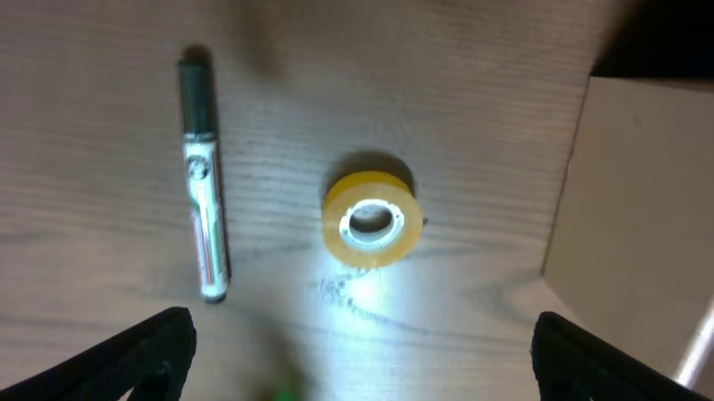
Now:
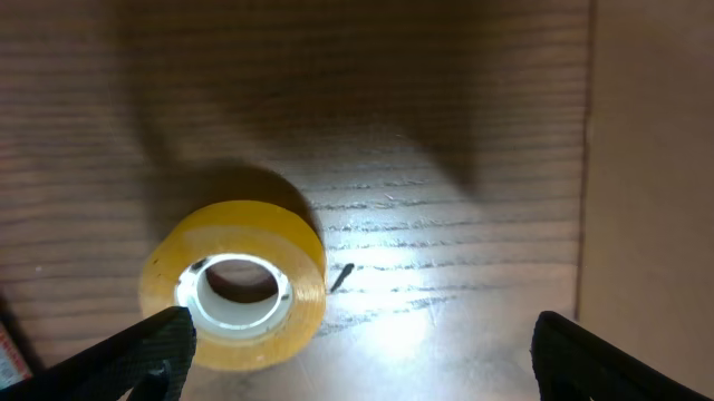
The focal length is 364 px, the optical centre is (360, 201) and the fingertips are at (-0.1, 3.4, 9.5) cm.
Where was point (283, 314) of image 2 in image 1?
[394, 237]
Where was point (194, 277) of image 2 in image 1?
[352, 211]
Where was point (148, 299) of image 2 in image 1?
[327, 219]
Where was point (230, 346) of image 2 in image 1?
[359, 254]
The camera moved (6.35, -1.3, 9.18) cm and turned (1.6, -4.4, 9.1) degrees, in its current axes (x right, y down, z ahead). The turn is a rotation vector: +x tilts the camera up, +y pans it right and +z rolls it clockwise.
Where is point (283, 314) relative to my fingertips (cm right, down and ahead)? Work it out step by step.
Match in image 1: (394, 237)
Lens distortion: small
Without the rotation = (394, 237) rotated by (-1.6, 4.4, -9.1) degrees = (429, 240)
Parallax in x = 429 - 283 = 146 px
Pixels from centre = 429 - 360 = 69 px
Depth = (focal length × move right - pixels from centre × move ahead) / parallax = (364 × 6.35 - 69 × 9.18) / 146 = (2311.4 - 633.42) / 146 = 1677.98 / 146 = 11.5 cm
Right of the camera = (x - centre x) × depth / focal length = (283 - 360) × 11.5 / 364 = -2.4 cm
Down from the camera = (y - centre y) × depth / focal length = (314 - 201) × 11.5 / 364 = 3.6 cm
Offset = (right, down, depth) - fingertips = (-2.4, 3.6, 11.5) - (-0.1, 3.4, 9.5) = (-2.3, 0.2, 2.0) cm
Would the fingertips close on that exact spot? no
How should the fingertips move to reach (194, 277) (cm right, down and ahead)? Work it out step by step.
Match in image 1: (352, 211)
Lens distortion: small
Without the rotation = (352, 211) rotated by (-1.6, 4.4, -9.1) degrees = (382, 220)
Parallax in x = 382 - 194 = 188 px
Pixels from centre = 382 - 360 = 22 px
Depth = (focal length × move right - pixels from centre × move ahead) / parallax = (364 × 6.35 - 22 × 9.18) / 188 = (2311.4 - 201.96) / 188 = 2109.44 / 188 = 11.2 cm
Right of the camera = (x - centre x) × depth / focal length = (194 - 360) × 11.2 / 364 = -5.1 cm
Down from the camera = (y - centre y) × depth / focal length = (277 - 201) × 11.2 / 364 = 2.3 cm
Offset = (right, down, depth) - fingertips = (-5.1, 2.3, 11.2) - (-0.1, 3.4, 9.5) = (-5.0, -1.1, 1.7) cm
Would the fingertips close on that exact spot? no
